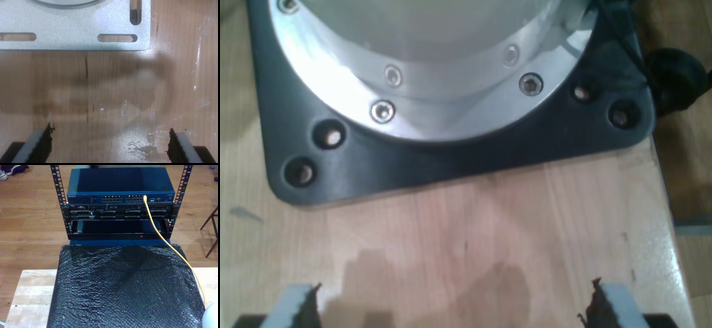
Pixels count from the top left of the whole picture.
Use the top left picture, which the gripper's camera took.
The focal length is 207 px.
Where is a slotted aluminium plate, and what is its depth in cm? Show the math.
Location: (74, 27)
Opposite edges: (75, 9), (75, 49)
Apparent size = 49 − 9 = 40 px
Physical size ≈ 2.9 cm
Depth = focal length × physical size / apparent size = 207 × 2.9 / 40 = 15.0 cm
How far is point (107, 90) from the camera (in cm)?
17.2
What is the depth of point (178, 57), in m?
0.176
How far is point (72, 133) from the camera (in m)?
0.174
